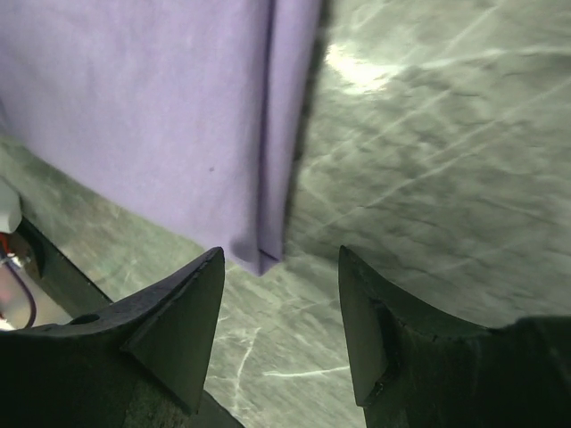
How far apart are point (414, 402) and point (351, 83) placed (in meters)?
0.092

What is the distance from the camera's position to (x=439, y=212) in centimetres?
11.9

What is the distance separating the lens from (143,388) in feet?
0.232

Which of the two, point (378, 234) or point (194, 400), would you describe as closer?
point (194, 400)

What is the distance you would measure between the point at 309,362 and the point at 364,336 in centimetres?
12.5

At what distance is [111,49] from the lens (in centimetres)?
15.4

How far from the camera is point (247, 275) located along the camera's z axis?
19.6 centimetres

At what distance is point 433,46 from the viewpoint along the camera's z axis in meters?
0.097

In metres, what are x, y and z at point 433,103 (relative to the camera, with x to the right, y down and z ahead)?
(0.042, -0.032, 0.104)

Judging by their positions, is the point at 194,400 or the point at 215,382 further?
the point at 215,382

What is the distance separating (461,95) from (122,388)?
0.355 feet

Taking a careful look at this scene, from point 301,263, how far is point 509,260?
0.087 metres

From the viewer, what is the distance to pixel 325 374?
201mm

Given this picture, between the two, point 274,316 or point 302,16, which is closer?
point 302,16

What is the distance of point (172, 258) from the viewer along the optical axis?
0.763 ft

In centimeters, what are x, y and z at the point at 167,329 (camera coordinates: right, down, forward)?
(-3.0, 2.8, 8.3)

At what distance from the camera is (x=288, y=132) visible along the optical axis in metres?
0.129

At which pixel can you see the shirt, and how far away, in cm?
(259,254), 16.3 cm
